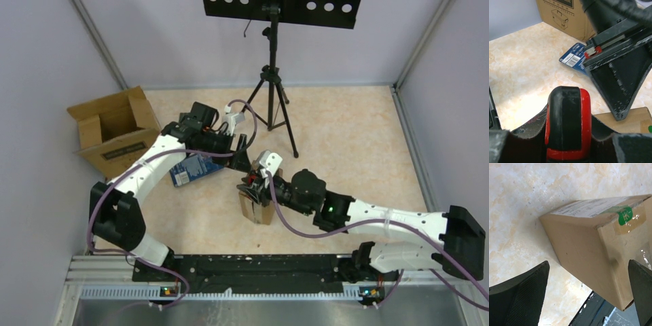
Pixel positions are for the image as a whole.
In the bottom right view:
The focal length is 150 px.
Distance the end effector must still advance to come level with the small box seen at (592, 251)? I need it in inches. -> 0.7 in forward.
